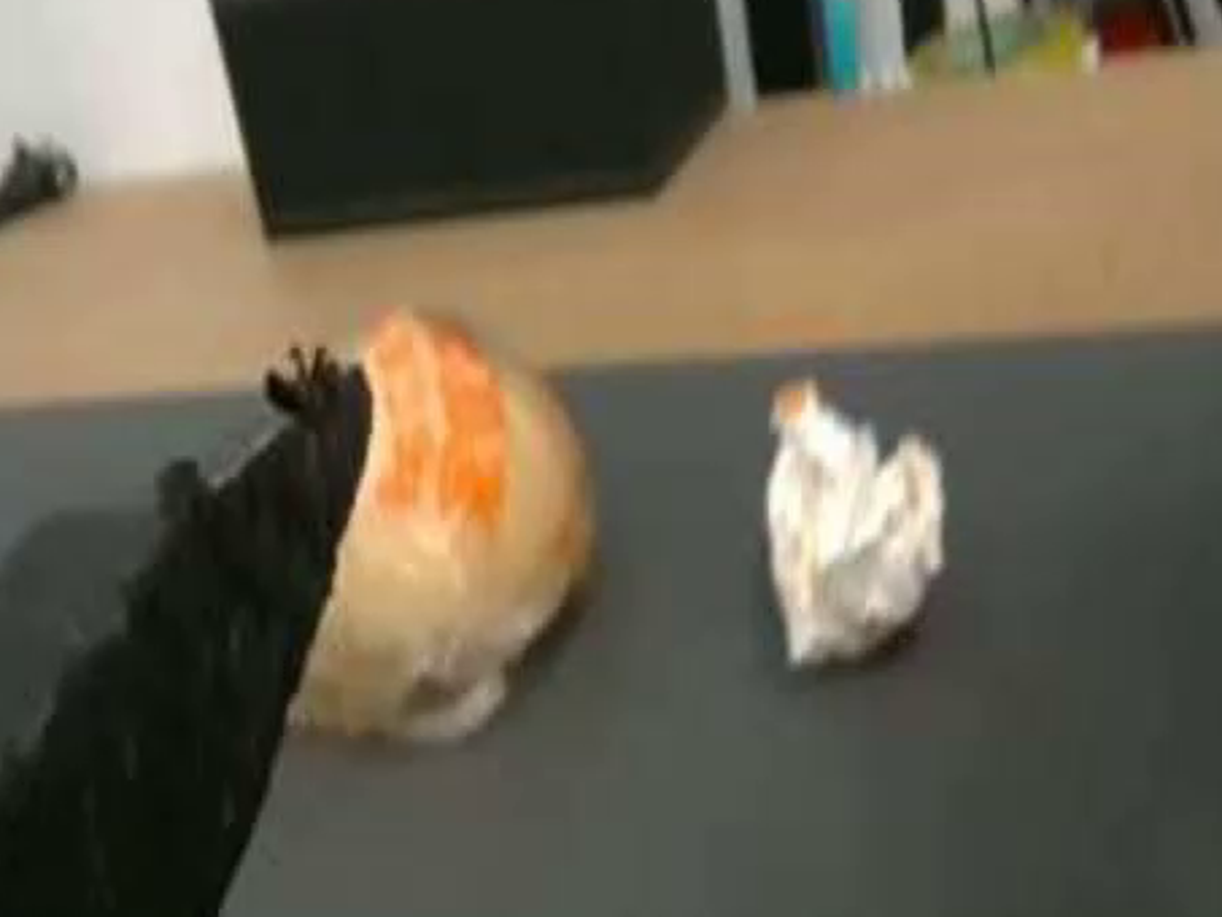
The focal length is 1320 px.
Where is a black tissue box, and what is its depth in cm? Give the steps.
Location: (527, 57)
Opposite edges: (235, 108), (715, 17)
Apparent span = √((715 - 235)² + (108 - 17)²) = 489 px
Physical span ≈ 22.3 cm
Distance from the camera = focal length · physical span / apparent span = 1320 · 22.3 / 489 = 60.2 cm
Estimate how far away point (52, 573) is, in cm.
9.0
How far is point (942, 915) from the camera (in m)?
0.233
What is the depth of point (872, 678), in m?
0.288
